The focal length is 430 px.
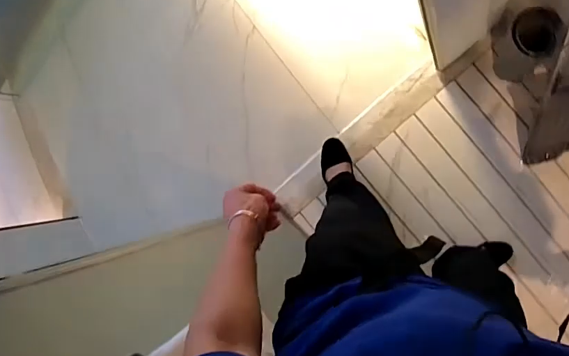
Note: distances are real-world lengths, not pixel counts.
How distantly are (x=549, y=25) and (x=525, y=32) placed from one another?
5.5 centimetres

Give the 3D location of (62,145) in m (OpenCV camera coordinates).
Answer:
(-1.010, -0.109, 1.724)

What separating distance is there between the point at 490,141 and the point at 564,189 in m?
0.271

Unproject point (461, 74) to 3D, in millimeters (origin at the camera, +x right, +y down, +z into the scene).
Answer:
(511, -302, 1141)

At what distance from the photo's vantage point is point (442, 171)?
1.179 meters

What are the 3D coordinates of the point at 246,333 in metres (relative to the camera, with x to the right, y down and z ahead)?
(-0.043, 0.152, 0.401)

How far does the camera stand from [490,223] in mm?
1154

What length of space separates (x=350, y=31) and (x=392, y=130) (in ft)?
1.136

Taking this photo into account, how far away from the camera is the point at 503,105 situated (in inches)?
42.86

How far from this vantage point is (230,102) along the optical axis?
143.1 cm

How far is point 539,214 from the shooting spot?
3.558 feet

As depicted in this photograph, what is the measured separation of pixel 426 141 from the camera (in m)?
1.196

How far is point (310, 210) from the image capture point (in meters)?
1.341

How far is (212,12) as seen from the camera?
4.734ft

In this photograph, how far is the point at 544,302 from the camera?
1.052 metres
